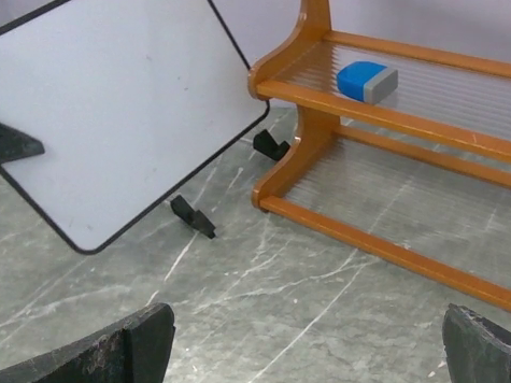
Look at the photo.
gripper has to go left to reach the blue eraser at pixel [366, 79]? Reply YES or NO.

NO

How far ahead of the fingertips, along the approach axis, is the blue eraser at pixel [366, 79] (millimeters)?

Around 340 millimeters

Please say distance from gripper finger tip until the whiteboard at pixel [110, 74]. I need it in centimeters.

Around 44.6 centimeters

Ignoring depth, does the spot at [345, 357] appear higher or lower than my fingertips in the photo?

Lower

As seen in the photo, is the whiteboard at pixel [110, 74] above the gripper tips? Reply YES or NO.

YES

